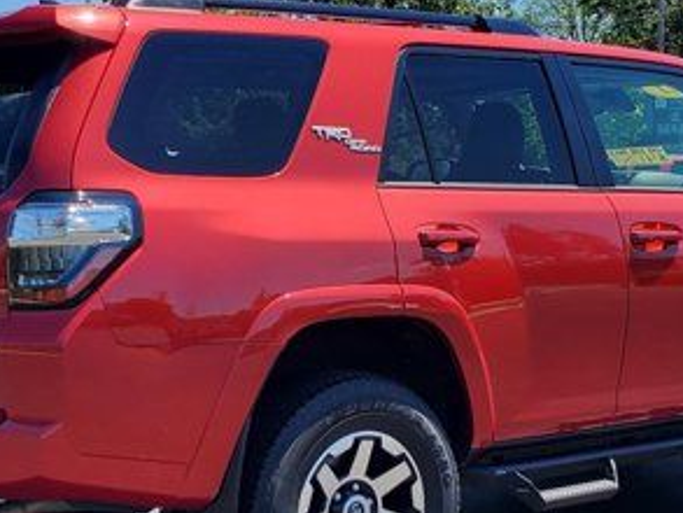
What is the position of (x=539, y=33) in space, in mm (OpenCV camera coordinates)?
(757, -848, 5171)

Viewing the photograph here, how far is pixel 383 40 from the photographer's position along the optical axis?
4525mm

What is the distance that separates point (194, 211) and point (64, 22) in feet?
2.11

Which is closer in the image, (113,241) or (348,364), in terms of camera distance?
(113,241)

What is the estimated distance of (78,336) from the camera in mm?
3614

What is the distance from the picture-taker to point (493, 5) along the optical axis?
5135cm

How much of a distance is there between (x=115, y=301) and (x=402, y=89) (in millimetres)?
1381

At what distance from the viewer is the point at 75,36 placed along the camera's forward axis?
12.7ft

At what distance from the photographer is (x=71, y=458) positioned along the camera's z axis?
12.0ft

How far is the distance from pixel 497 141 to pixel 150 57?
1.37m

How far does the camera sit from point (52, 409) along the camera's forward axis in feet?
11.9

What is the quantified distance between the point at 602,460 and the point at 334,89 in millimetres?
1661

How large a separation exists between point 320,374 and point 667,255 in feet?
5.04

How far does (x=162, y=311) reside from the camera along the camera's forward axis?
12.2 feet

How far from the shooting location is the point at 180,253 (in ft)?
12.4

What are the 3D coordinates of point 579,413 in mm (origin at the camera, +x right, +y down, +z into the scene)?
(853, 565, 4785)

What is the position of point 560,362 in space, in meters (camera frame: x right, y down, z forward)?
(0.77, 0.37, 4.67)

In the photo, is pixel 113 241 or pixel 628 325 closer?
pixel 113 241

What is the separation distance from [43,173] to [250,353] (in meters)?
0.77

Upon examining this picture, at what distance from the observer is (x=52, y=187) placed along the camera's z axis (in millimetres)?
3685

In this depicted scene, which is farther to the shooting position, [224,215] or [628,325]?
[628,325]
